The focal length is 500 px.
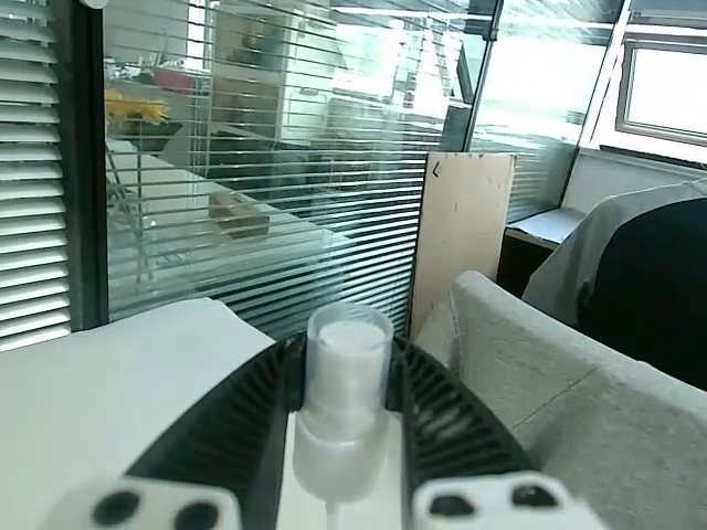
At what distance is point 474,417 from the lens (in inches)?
3.84

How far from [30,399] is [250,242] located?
41.2cm

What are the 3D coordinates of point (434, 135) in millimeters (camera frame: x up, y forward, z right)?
(311, 1192, 173)

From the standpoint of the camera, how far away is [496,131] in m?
1.420

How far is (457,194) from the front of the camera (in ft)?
3.686

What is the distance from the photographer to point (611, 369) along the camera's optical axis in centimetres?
42.3

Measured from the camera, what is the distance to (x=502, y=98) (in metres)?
1.380

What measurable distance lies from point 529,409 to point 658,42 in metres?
1.887

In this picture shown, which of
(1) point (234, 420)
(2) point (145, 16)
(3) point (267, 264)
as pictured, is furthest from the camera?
(3) point (267, 264)

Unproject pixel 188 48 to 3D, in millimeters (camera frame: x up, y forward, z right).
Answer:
(292, 671, -233)

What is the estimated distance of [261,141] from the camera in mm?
814

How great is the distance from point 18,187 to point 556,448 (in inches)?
25.17

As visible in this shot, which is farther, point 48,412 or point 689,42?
point 689,42

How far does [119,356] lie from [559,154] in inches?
66.35

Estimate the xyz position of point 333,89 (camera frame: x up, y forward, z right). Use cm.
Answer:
(31.5, 89.5, -5.2)

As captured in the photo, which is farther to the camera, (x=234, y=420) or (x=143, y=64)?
(x=143, y=64)

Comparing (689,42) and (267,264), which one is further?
(689,42)

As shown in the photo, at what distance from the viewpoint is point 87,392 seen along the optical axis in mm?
557

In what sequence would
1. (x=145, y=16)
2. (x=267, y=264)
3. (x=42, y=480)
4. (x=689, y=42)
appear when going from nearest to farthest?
(x=42, y=480) → (x=145, y=16) → (x=267, y=264) → (x=689, y=42)

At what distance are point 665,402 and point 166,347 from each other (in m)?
0.564

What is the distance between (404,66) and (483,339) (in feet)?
2.330

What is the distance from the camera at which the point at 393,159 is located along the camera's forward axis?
1.101 metres

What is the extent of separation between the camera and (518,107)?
147.5cm
